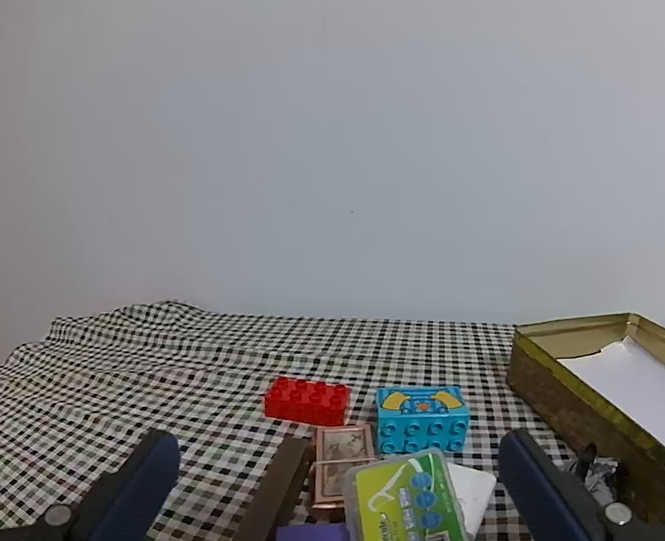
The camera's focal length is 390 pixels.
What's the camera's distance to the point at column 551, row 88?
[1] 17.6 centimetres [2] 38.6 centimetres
[2] 38.6 centimetres
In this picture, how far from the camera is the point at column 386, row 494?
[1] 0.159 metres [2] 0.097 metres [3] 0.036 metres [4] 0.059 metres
[1] 0.159 metres
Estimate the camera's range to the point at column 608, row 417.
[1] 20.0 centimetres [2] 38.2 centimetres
[1] 20.0 centimetres
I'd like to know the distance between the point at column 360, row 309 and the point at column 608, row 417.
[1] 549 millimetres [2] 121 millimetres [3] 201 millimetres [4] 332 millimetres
[4] 332 millimetres
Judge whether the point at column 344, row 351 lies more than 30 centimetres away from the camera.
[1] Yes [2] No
[1] Yes
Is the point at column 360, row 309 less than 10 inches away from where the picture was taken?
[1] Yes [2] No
[2] No
